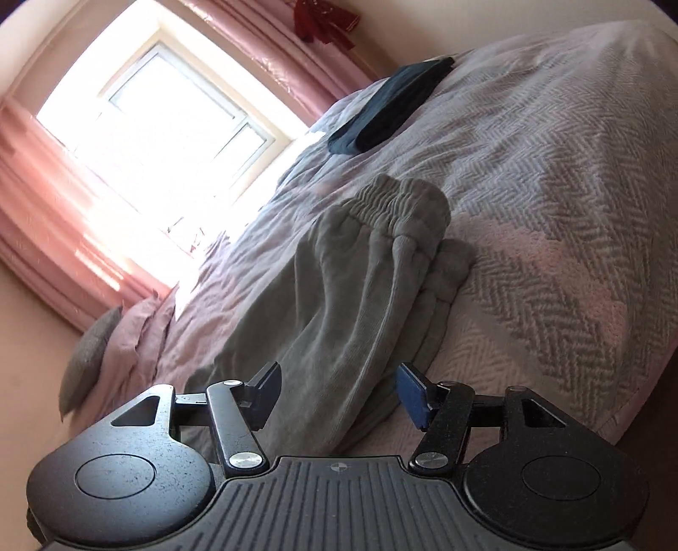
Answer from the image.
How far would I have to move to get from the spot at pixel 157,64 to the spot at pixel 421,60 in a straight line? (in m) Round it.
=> 2.2 m
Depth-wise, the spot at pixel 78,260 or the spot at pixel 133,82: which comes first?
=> The spot at pixel 78,260
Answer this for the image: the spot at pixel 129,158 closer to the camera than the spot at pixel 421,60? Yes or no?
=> No
